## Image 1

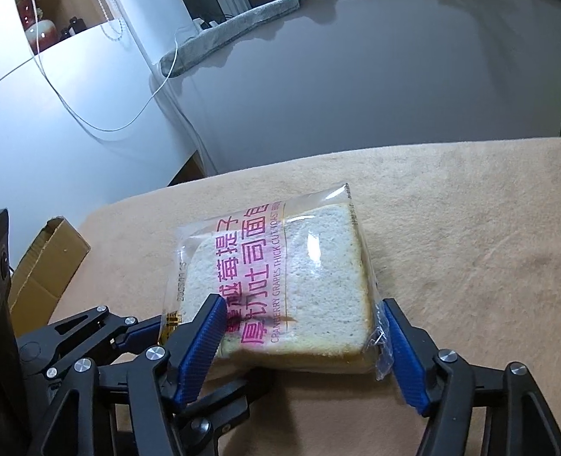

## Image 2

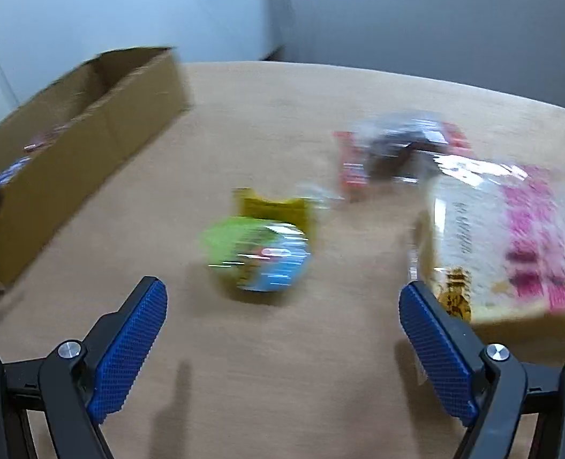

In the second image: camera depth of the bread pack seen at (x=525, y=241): 10.8 centimeters
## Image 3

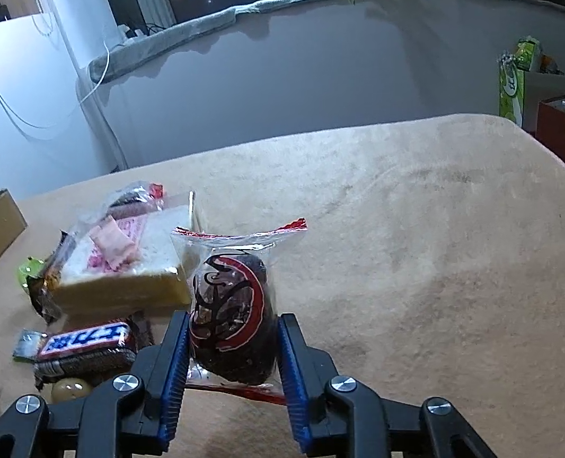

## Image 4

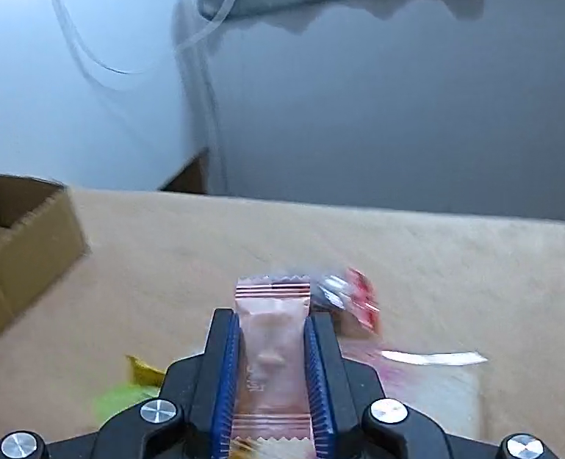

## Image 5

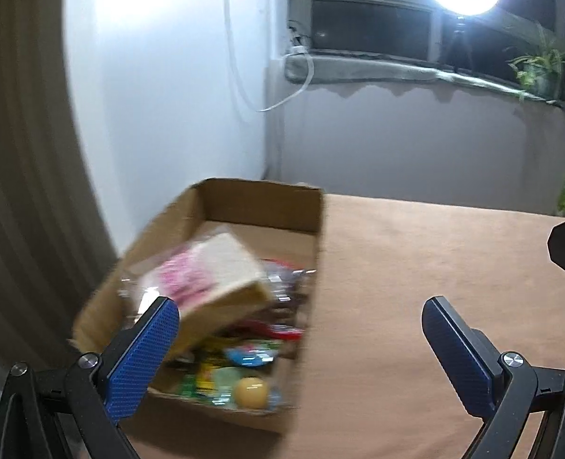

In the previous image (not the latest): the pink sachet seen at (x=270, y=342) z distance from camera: 12.0 centimeters
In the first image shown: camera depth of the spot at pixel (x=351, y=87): 53.8 centimeters
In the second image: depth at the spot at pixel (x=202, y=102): 30.2 centimeters
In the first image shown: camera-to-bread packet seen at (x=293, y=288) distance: 11.3 centimeters
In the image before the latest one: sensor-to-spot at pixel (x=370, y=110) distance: 73.9 centimeters
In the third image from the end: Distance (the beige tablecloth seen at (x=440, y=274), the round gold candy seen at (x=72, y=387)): 21.3 centimeters
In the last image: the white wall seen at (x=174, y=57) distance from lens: 28.2 centimeters
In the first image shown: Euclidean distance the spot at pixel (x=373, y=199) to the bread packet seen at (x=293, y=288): 10.2 centimeters
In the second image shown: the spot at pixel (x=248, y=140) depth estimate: 24.5 centimeters
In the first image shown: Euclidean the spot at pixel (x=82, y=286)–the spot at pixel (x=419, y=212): 37.1 centimeters
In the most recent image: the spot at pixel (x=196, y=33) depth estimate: 31.4 centimeters
